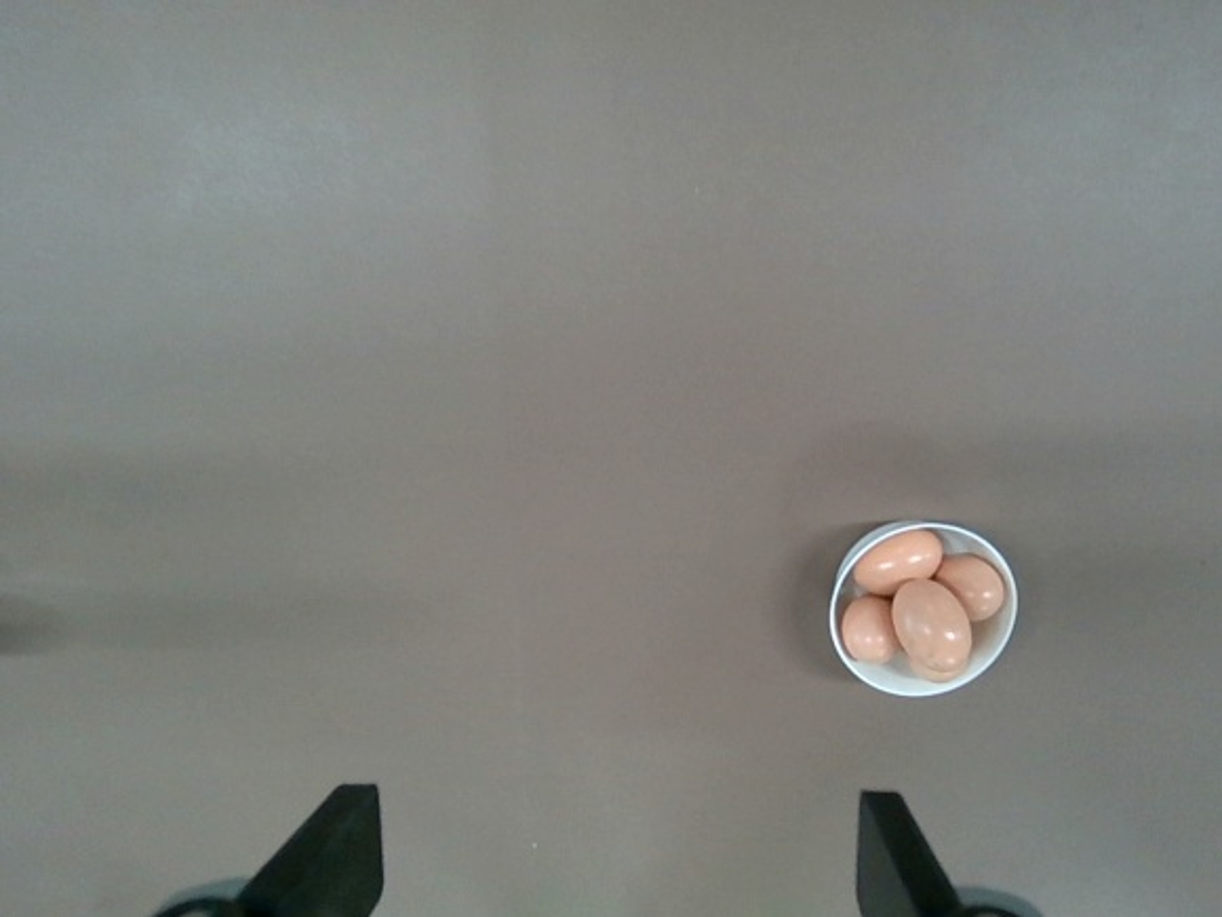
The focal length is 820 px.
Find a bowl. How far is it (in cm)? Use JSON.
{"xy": [896, 679], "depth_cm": 53.3}
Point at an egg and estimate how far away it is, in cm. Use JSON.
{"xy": [907, 557], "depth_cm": 51.4}
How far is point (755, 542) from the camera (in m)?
0.56
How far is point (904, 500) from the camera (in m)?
0.55
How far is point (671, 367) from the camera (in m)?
0.52
